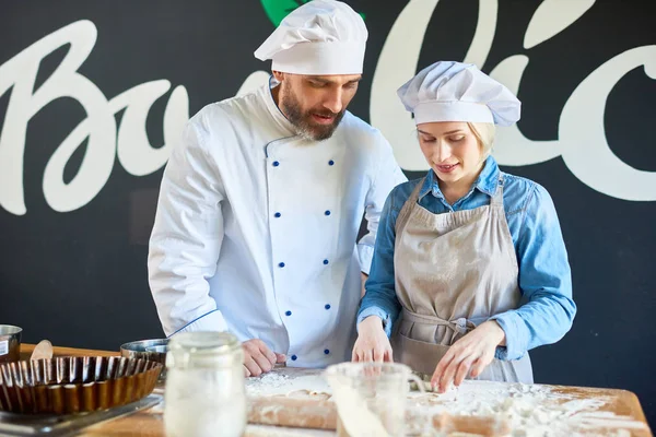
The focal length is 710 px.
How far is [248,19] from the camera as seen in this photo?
333 centimetres

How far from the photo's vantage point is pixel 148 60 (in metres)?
3.49

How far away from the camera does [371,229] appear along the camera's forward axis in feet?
7.36

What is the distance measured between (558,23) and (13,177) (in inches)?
109

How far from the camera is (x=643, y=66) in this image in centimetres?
282

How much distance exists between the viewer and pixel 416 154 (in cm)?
309

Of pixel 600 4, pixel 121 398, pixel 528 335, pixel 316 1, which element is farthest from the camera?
pixel 600 4

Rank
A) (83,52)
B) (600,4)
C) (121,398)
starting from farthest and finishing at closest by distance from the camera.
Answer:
1. (83,52)
2. (600,4)
3. (121,398)

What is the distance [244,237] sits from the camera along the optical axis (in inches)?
78.5

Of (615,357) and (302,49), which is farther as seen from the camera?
(615,357)

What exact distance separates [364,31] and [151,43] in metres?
1.80

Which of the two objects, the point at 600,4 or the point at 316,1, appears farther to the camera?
the point at 600,4

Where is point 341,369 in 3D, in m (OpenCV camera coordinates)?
(0.02, 0.23, 1.06)

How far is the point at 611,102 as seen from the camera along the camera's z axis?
9.35ft

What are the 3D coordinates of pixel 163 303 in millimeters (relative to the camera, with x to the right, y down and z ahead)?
(-446, 230, 1911)

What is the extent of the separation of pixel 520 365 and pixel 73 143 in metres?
2.65

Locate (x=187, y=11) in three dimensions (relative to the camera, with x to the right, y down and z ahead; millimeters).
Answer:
(-684, -1008, 3432)

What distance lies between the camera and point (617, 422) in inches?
53.1

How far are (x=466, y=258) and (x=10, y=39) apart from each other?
9.80ft

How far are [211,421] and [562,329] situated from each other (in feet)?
3.13

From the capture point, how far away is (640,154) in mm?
2822

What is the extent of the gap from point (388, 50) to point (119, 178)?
4.86 feet

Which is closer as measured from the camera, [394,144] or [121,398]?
[121,398]
